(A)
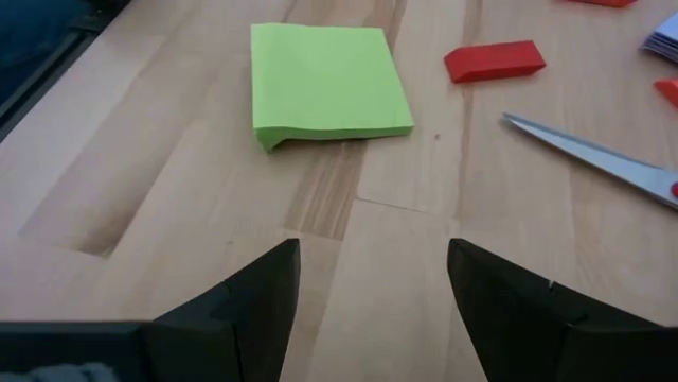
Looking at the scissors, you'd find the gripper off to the left in this shot.
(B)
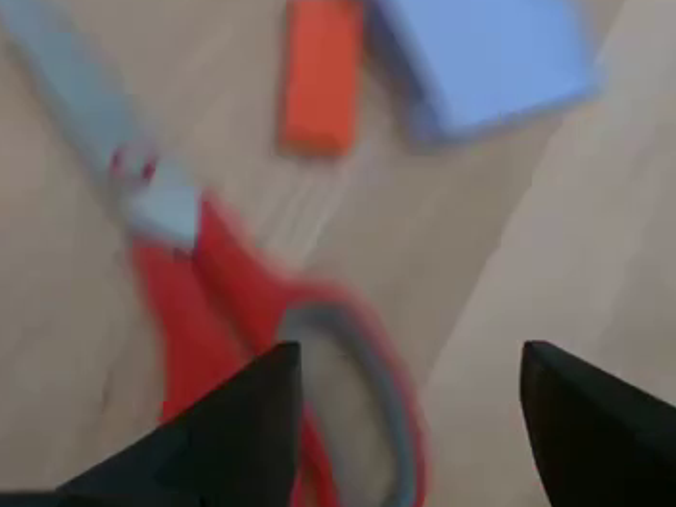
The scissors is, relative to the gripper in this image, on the left.
